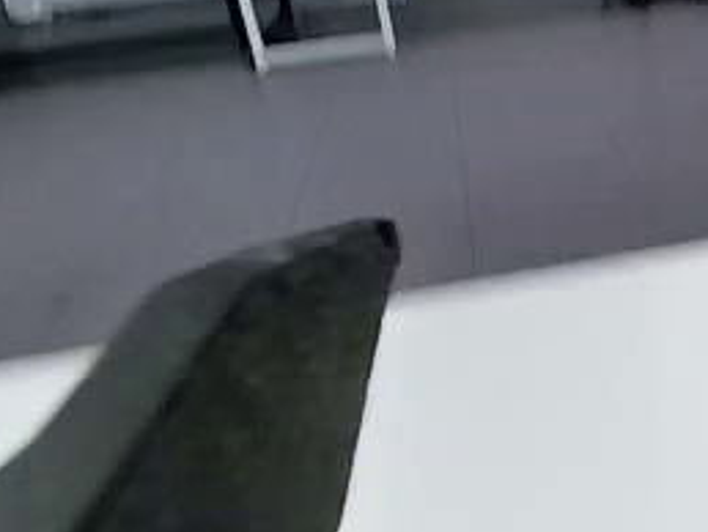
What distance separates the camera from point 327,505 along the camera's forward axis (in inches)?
3.44

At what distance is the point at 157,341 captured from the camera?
0.07m

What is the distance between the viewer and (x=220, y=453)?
71mm

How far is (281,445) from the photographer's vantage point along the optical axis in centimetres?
7.9

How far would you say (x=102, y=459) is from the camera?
6.3 cm
